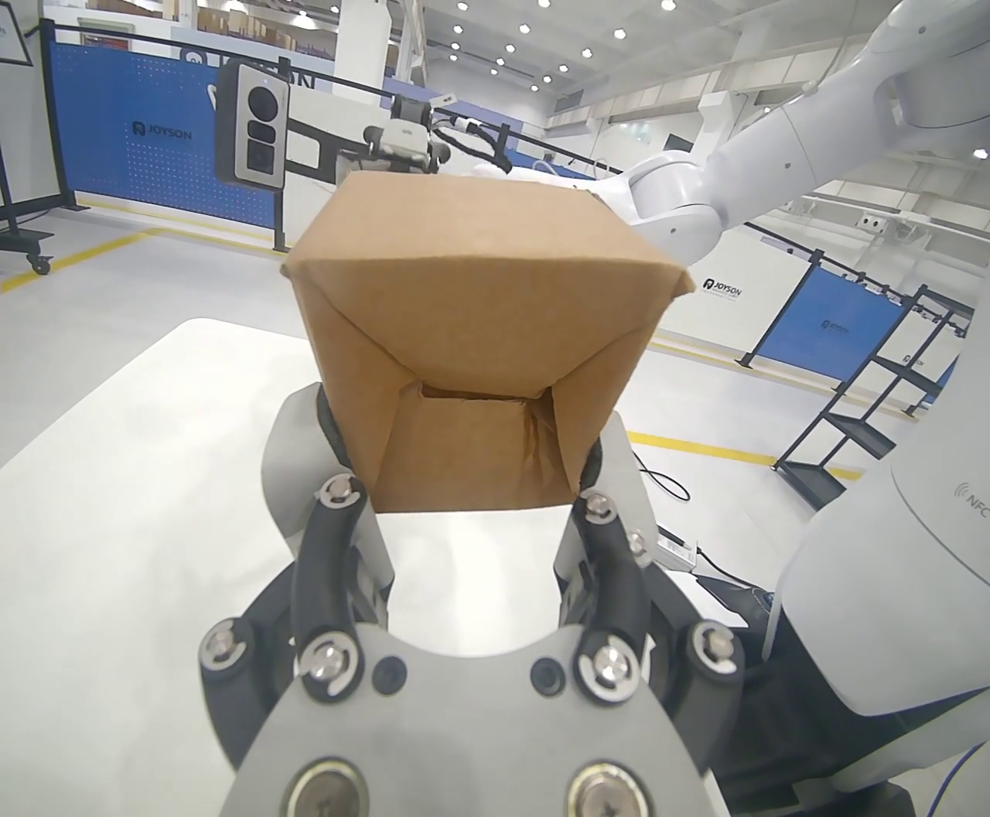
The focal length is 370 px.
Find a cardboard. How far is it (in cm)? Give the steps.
Pixel: (479, 322)
Opposite edges: (310, 339), (641, 352)
Span in pixels = √((641 - 310)² + (352 - 339)²) = 331 px
Actual span ≈ 7.5 cm
Distance from the camera = focal length × actual span / span in pixels = 370 × 7.5 / 331 = 8.4 cm
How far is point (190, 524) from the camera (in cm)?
30.0
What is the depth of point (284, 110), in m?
0.216
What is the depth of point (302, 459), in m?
0.088
